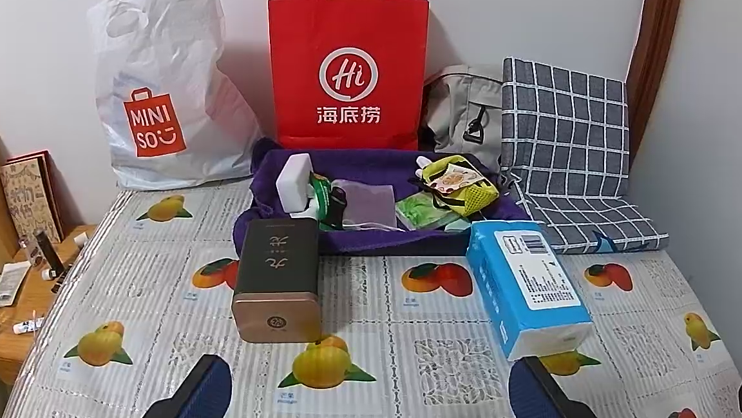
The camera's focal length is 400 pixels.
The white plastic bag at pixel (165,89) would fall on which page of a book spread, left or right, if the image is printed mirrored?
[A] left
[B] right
B

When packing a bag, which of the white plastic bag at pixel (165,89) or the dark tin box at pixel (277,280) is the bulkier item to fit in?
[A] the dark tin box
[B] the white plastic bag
B

